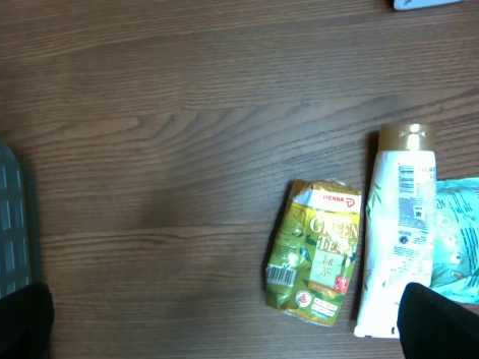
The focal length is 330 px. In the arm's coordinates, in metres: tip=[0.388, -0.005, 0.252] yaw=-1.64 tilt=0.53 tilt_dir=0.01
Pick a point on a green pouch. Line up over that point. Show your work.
Green pouch: at (315, 252)
Spot straight below the gripper: (228, 234)
Gap right in the picture ≈ 0.082 m
Gap up in the picture ≈ -0.012 m
Picture right, in the arm's axes = (cos(yaw), sin(yaw)) = (cos(-1.64), sin(-1.64)) = (-0.069, -0.998)
Picture up, in the arm's axes = (-sin(yaw), cos(yaw)) = (0.998, -0.069)
Move = gap right · picture right + gap up · picture up = 0.082 · (-0.069, -0.998) + (-0.012) · (0.998, -0.069) = (-0.018, -0.081) m
Target = tip + move = (0.388, -0.005) + (-0.018, -0.081) = (0.370, -0.086) m
Distance to move = √((-0.018)² + (-0.081)²) = 0.083 m
Lined up before the move (within 0.02 m)? 0.083 ≥ 0.02, so no
